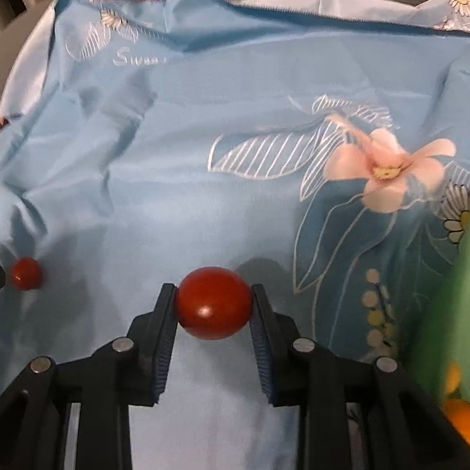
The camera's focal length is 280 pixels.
how wide would u say the red tomato is
(Unit: centimetres) No need to be exact. Return JSON. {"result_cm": 3}
The blue floral sheet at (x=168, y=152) is how far from the camera in centimetres? No need to be exact. Return JSON. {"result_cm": 20}
